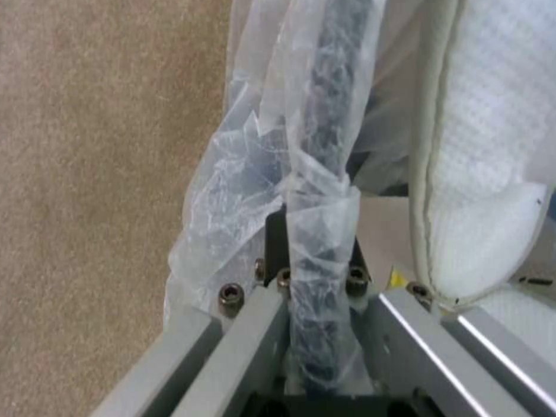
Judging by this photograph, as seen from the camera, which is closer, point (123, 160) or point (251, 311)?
point (251, 311)

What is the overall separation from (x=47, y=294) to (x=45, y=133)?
0.493ft

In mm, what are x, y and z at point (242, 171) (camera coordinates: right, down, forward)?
(-19, -15, 156)

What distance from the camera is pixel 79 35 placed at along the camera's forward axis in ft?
1.26

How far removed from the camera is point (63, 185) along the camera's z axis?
0.35 m

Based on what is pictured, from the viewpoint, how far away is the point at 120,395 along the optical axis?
0.198ft

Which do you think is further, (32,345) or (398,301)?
(32,345)

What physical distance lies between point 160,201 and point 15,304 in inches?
6.89

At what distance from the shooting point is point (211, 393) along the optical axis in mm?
61

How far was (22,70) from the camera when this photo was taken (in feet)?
1.20

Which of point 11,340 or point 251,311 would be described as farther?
point 11,340

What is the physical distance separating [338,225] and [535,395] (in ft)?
0.17

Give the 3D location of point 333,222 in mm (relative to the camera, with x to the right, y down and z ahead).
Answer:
(17, 3, 88)

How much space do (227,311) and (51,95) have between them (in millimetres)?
410

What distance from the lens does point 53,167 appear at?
0.35 metres

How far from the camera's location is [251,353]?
0.230 feet

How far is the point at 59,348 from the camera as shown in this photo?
0.31m
